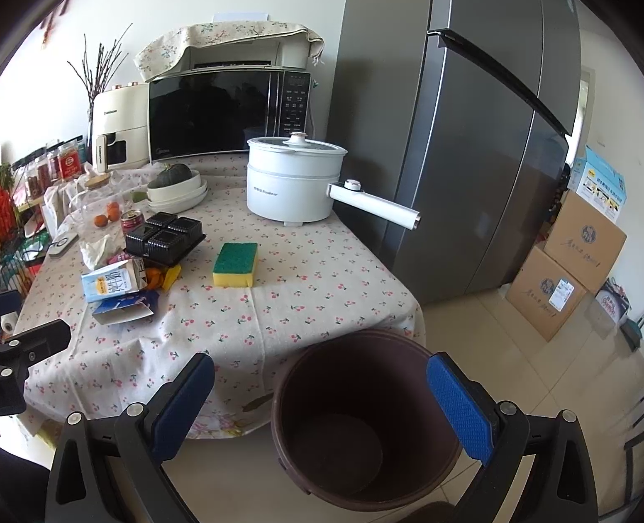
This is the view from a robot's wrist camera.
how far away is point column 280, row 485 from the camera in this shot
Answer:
approximately 14 inches
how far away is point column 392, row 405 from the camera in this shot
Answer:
approximately 16 inches
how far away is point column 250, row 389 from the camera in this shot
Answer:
approximately 13 inches
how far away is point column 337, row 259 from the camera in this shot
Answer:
approximately 19 inches
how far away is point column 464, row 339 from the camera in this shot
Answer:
approximately 29 inches
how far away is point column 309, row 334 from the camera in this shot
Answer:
approximately 12 inches
